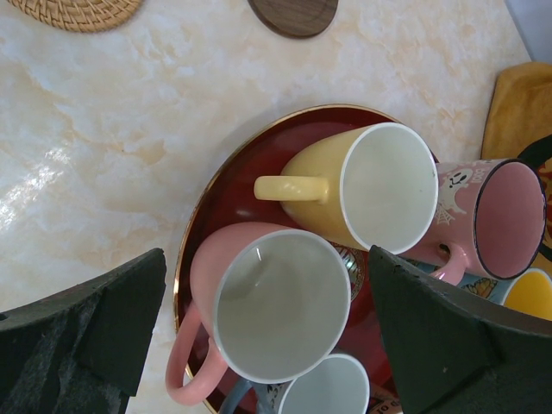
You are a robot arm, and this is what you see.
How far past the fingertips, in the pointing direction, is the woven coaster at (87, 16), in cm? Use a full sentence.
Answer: In the pointing direction, the distance still to close between the jaws and the woven coaster at (87, 16) is 15.3 centimetres.
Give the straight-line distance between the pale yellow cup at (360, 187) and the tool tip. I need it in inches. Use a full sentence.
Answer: The distance separating the pale yellow cup at (360, 187) from the fingertips is 5.5 inches.
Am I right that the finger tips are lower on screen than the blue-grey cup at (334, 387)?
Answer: No.
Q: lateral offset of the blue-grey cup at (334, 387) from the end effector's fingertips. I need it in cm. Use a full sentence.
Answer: I need to move sideways to line up with the blue-grey cup at (334, 387), and the move is 4.4 centimetres to the right.
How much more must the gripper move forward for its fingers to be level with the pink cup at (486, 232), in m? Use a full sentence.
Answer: To be level with the pink cup at (486, 232), the gripper must still advance 0.083 metres.
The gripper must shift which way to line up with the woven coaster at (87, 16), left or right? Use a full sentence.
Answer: Aligning the TCP with the woven coaster at (87, 16) requires a shift to the left.
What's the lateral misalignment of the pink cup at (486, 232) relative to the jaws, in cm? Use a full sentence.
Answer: The left-right offset of the pink cup at (486, 232) with respect to the end effector is 17.8 centimetres to the right.
